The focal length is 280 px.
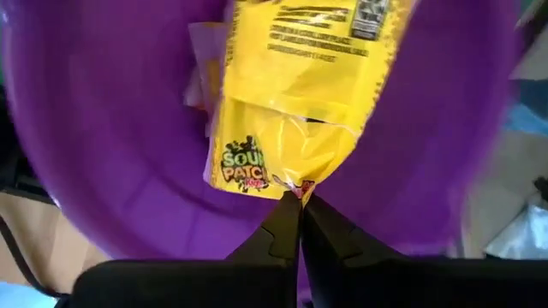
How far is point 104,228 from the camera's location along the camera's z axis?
4.09 inches

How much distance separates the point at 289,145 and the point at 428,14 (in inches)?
3.07

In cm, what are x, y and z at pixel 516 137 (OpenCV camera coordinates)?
(115.6, -9.1, 131.7)

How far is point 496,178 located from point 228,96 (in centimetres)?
173.9

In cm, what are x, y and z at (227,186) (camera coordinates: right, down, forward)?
(-2.1, 1.3, 11.8)

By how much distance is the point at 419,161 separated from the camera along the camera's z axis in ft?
0.423

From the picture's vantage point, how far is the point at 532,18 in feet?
0.749

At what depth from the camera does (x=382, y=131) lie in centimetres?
14.3

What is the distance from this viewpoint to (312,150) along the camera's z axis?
0.095 m

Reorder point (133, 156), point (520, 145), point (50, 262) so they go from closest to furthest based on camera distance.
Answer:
point (133, 156)
point (50, 262)
point (520, 145)

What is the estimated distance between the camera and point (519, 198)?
1486 millimetres

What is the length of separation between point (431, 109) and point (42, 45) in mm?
145

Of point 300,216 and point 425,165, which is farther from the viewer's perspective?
point 425,165

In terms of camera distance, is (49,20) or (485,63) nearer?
(49,20)

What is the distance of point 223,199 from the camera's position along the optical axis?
6.15 inches

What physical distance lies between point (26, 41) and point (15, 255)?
0.893 feet

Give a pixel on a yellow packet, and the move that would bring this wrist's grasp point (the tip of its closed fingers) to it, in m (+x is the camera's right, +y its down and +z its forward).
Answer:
[287, 106], offset (-0.006, -0.036, -0.016)

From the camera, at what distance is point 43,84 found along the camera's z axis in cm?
8.2
